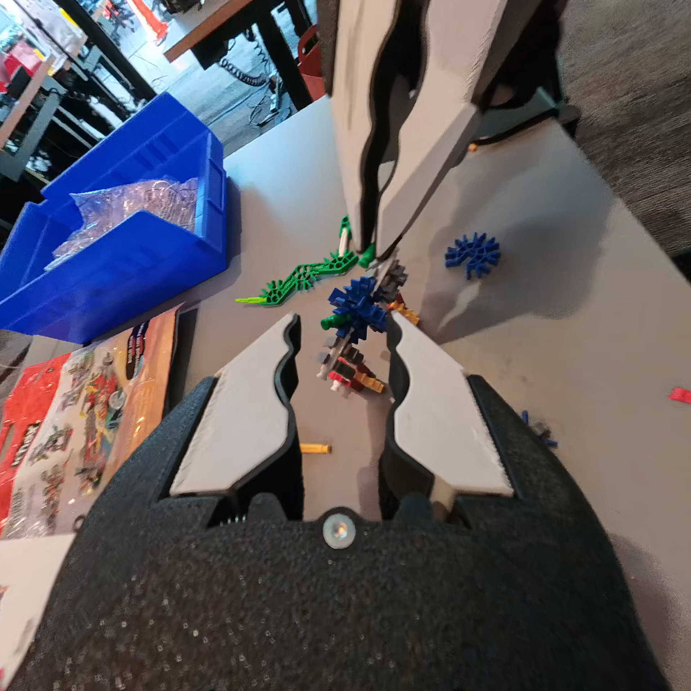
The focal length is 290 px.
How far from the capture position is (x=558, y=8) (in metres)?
0.10

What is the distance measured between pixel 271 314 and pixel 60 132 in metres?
3.00

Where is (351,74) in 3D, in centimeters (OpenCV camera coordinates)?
(0.2, -10.9, 11.7)

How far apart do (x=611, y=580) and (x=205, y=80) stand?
393.5cm

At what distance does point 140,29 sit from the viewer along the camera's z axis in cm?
380.6

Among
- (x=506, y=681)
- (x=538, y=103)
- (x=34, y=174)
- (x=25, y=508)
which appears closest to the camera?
(x=506, y=681)

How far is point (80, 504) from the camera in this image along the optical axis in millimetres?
287

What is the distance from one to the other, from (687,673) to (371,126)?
10.08 inches

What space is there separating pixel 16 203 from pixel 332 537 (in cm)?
262.1

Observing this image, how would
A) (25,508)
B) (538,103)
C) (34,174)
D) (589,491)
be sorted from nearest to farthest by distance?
(589,491), (538,103), (25,508), (34,174)

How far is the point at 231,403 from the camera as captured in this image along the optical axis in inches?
3.26

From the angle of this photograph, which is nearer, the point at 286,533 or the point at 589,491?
the point at 286,533

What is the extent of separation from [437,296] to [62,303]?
406 millimetres

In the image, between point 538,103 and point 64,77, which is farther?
point 64,77

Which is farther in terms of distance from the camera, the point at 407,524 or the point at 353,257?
the point at 353,257

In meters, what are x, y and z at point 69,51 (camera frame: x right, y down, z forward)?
(-1.853, -1.974, 1.947)

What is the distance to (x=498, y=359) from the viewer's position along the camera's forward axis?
18.8 cm

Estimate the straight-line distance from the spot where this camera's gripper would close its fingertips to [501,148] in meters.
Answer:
0.22

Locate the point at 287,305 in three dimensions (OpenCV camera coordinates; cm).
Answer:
(-5.6, -3.9, 28.1)

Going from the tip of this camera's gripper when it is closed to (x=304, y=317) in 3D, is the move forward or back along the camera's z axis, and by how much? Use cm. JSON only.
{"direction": "forward", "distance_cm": 11.5}

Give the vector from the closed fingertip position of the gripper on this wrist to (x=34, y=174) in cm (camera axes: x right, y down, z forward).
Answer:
(-191.9, -104.3, 163.8)

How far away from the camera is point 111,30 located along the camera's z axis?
242.7 cm

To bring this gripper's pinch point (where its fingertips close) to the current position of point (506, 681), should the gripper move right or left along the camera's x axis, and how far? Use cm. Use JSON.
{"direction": "right", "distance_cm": 2.0}

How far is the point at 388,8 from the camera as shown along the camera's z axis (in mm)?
103

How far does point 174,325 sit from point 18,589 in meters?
0.23

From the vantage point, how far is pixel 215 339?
0.999ft

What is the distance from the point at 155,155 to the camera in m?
0.39
